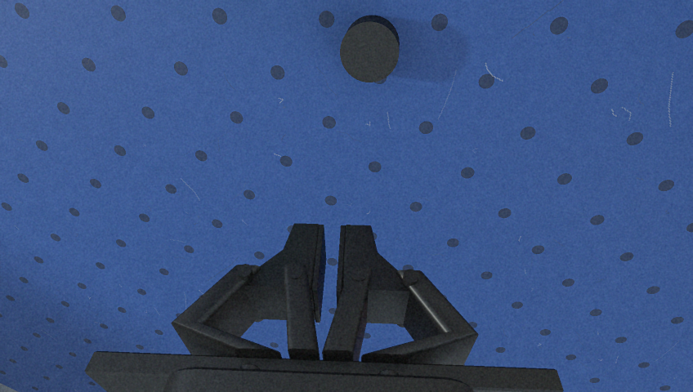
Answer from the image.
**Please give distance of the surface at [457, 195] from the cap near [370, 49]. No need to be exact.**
Approx. 109 millimetres.

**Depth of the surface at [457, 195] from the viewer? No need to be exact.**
Approx. 249 millimetres.

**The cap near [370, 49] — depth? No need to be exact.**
Approx. 189 millimetres.

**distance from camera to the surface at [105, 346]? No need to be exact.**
Approx. 401 millimetres.

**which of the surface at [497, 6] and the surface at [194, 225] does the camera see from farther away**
The surface at [194, 225].

